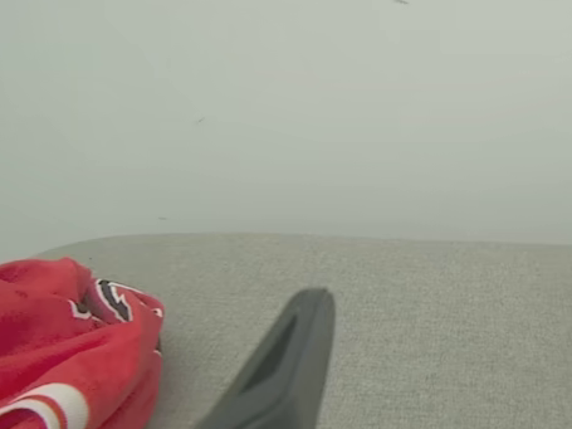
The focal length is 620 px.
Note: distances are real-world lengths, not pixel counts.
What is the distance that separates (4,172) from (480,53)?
0.544 m

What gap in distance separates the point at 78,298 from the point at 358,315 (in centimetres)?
14.6

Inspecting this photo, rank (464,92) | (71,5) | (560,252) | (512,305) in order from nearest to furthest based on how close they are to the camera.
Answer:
(512,305)
(560,252)
(464,92)
(71,5)

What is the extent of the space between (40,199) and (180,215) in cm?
16.2

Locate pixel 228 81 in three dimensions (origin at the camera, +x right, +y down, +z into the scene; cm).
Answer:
(-5.2, -13.2, 66.6)

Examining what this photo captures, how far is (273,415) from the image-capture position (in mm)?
83

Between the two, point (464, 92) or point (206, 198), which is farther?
point (206, 198)

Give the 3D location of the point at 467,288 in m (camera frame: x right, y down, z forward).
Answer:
(0.116, 0.048, 0.391)

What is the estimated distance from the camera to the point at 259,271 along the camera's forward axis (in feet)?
1.496

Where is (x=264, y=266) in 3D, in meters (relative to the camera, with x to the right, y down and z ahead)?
(-0.014, 0.037, 0.464)

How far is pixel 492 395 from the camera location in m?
0.288

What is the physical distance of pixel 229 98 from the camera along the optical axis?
67.4 centimetres

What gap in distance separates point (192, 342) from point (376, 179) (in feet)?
1.086

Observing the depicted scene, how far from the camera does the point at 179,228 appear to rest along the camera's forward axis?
0.759m

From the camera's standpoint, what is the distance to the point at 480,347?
32.5 centimetres

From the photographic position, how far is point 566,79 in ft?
1.798

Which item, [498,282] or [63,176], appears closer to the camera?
[498,282]

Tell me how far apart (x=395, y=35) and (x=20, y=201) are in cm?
47.4

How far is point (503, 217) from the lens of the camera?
61.9 cm

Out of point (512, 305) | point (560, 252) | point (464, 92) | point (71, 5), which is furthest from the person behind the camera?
point (71, 5)

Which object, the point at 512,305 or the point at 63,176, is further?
the point at 63,176

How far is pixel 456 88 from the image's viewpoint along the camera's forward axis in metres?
0.588

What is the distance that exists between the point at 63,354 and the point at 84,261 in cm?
24.2
